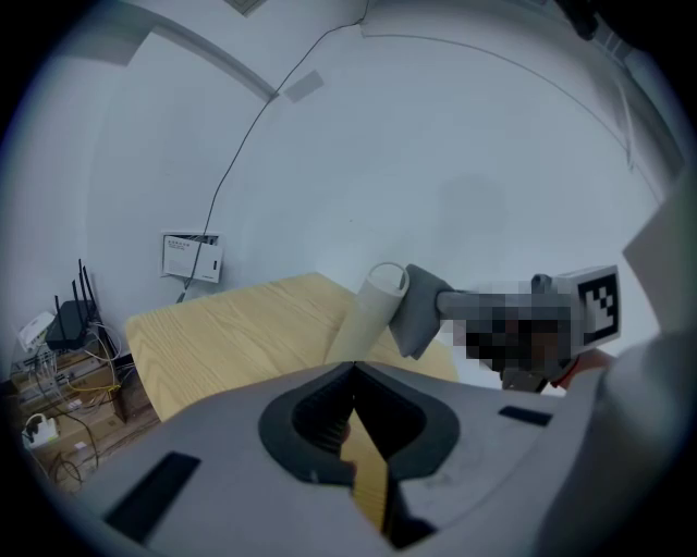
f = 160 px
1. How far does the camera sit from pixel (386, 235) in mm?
567 millimeters
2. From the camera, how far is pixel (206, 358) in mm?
178 millimeters
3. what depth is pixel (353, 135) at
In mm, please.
541 millimeters
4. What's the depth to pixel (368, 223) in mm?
582 millimeters
